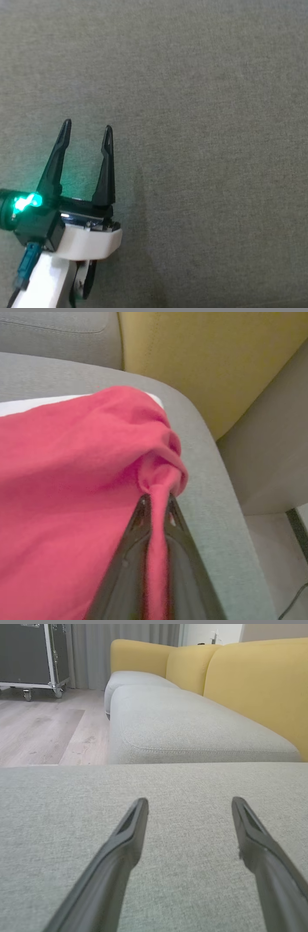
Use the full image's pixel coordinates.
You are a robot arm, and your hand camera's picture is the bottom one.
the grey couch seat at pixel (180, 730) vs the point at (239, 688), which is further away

Between the point at (239, 688) and the grey couch seat at pixel (180, 730), the one that lies farther from the camera is the point at (239, 688).

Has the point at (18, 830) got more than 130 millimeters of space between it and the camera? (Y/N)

Y

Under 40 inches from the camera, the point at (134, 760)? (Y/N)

Y

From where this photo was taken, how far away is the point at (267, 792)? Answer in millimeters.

The point at (267, 792) lies at roughly 258 millimeters from the camera.

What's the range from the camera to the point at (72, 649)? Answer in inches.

Seen from the camera, the point at (72, 649) lies at a depth of 122.7 inches.

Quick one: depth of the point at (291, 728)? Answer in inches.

The camera is separated from the point at (291, 728) by 27.8 inches.

